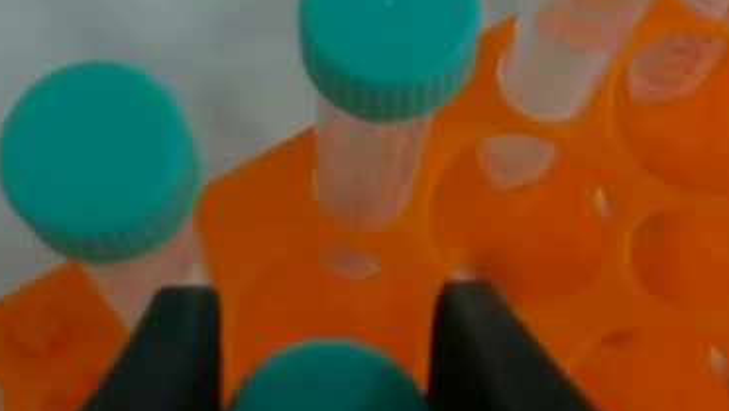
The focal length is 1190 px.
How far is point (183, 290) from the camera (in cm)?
11.9
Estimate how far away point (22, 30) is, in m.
0.278
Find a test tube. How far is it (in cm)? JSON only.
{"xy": [97, 144], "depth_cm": 14.3}
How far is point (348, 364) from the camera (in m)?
0.108
